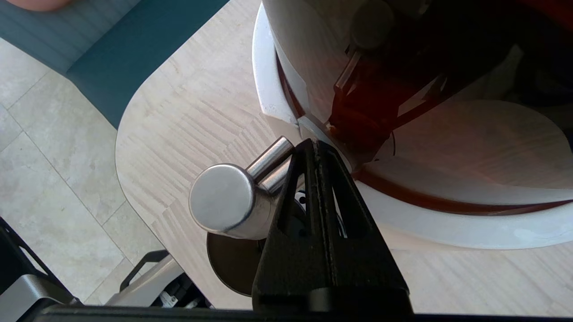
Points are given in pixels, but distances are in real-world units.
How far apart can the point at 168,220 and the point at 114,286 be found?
3.621 ft

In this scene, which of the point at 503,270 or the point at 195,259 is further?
the point at 195,259

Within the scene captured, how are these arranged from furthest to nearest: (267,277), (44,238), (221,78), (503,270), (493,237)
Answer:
(44,238) > (221,78) > (503,270) > (493,237) > (267,277)

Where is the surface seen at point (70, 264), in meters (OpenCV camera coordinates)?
(-0.972, 0.461, 1.281)

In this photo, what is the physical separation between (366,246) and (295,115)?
7.1 cm

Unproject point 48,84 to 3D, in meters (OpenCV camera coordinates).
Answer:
(-1.361, -0.439, 1.623)

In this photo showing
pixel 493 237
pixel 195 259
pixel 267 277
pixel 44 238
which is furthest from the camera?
pixel 44 238

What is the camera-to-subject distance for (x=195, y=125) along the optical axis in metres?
0.42

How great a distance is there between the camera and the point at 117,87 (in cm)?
86.6

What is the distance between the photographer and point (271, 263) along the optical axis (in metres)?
0.07

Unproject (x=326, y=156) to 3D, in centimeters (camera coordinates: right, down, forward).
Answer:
(1.5, -0.2, 11.5)

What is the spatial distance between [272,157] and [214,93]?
340mm

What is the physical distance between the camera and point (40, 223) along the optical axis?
1.37 meters

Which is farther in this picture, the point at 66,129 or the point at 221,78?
the point at 66,129

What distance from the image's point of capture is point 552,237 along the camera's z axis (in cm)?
10.9

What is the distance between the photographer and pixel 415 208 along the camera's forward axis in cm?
11.9

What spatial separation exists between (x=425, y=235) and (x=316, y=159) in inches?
2.15

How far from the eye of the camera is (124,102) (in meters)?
0.84

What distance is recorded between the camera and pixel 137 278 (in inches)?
38.01

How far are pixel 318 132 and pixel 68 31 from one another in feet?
3.57

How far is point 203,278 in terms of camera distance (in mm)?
358

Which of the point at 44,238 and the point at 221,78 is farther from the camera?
the point at 44,238
